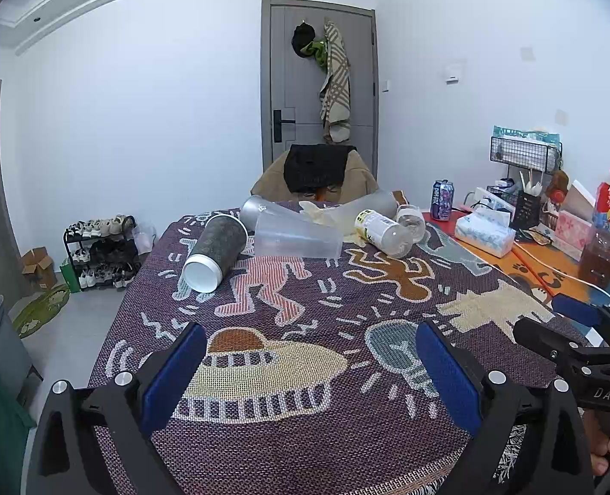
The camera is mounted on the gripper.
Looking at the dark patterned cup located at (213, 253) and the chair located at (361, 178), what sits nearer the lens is the dark patterned cup.
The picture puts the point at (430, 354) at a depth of 0.094m.
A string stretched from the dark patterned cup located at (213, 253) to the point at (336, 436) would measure 0.303m.
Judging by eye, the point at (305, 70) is 1.576m from the camera.
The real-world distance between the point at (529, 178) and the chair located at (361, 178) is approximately 0.671m.
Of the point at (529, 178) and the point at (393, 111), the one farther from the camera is the point at (393, 111).
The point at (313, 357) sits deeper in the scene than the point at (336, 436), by 0.089m.
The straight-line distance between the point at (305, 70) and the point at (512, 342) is 1.939m.
